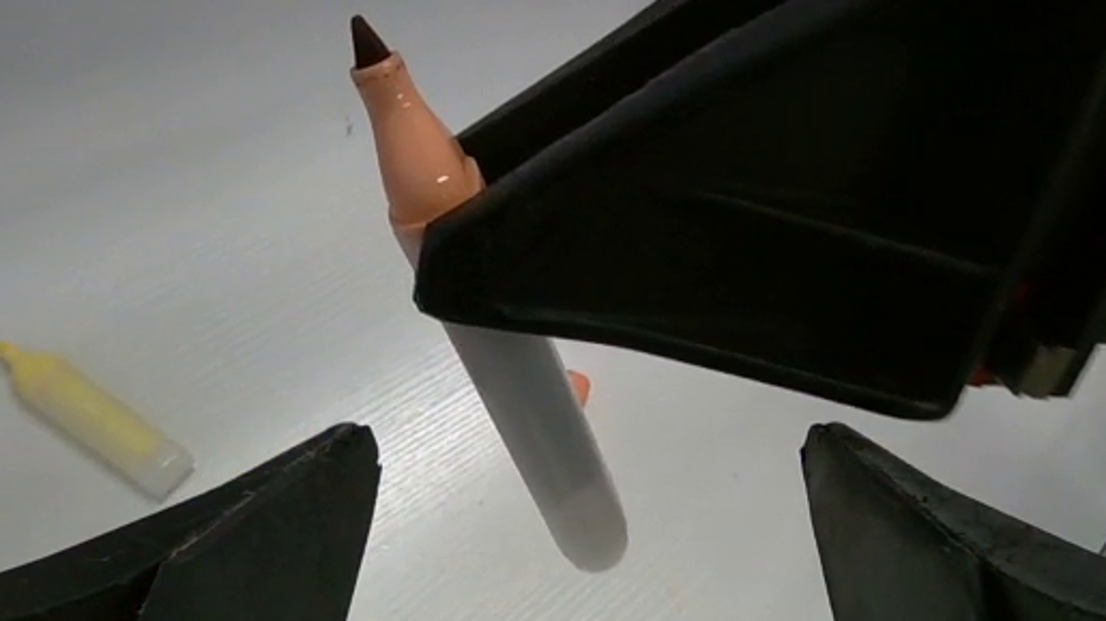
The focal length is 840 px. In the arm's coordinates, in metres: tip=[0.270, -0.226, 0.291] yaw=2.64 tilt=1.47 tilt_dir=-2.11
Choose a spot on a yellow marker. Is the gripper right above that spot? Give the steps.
Yellow marker: pixel (59, 394)
Going straight down, the gripper lands at: (587, 438)
Gap right in the image: about -0.175 m
Gap up in the image: about 0.117 m
Image right, in the arm's axes = (cos(yaw), sin(yaw)) = (cos(2.64), sin(2.64)) = (-0.877, 0.481)
Image up, in the arm's axes = (-sin(yaw), cos(yaw)) = (-0.481, -0.877)
Move = gap right * image right + gap up * image up = -0.175 * (-0.877, 0.481) + 0.117 * (-0.481, -0.877) = (0.097, -0.187) m
Goal = tip + move = (0.270, -0.226) + (0.097, -0.187) = (0.367, -0.413) m
Length of the move = sqrt(0.097^2 + (-0.187)^2) = 0.211 m
Lined up (within 0.02 m)? 0.211 >= 0.02, so no
